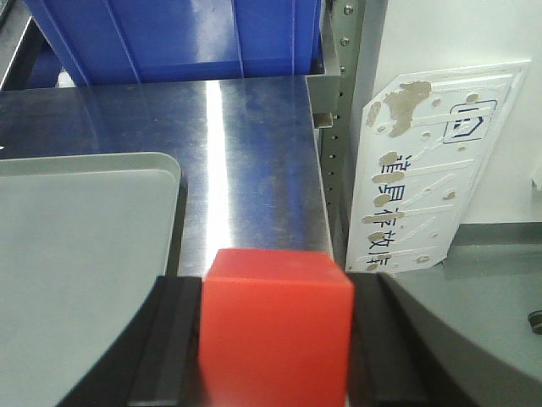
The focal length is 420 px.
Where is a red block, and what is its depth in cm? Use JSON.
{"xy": [277, 305], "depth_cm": 8.4}
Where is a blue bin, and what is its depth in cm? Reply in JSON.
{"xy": [106, 41], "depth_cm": 49.6}
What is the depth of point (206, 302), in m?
0.08
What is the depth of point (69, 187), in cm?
41.4
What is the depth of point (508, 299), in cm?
117.3
